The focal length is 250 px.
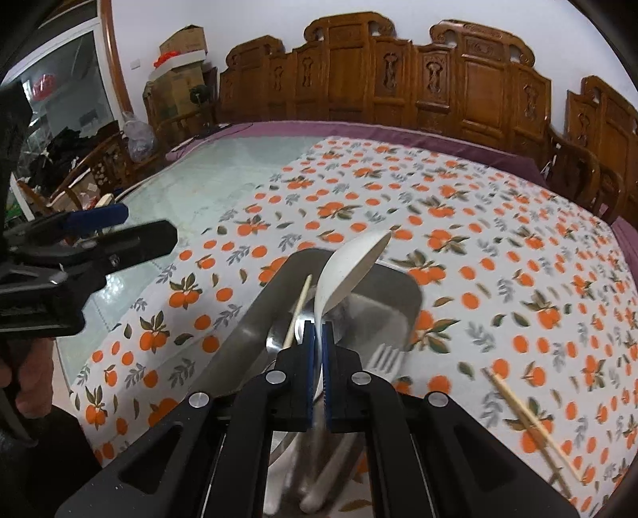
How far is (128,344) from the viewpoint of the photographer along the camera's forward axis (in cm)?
22.9

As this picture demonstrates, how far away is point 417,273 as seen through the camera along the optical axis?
0.848ft

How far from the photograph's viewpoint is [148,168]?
133.3 centimetres

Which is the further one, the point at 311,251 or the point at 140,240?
the point at 311,251

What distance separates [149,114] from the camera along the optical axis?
1325 millimetres

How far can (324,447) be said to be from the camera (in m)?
0.152

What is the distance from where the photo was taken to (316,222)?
1.117 feet

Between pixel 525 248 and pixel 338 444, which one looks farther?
pixel 525 248

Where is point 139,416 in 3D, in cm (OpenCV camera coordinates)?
(-18.4, 15.3, 16.8)

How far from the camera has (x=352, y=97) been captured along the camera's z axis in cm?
104.5

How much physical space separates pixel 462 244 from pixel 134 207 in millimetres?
742

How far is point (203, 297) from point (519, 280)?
38.9 centimetres

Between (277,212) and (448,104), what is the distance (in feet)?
3.426

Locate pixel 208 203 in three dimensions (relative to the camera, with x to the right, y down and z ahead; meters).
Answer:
(-0.215, -0.129, 0.439)

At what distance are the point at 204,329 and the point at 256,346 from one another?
0.076 meters

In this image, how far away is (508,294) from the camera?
0.219 meters
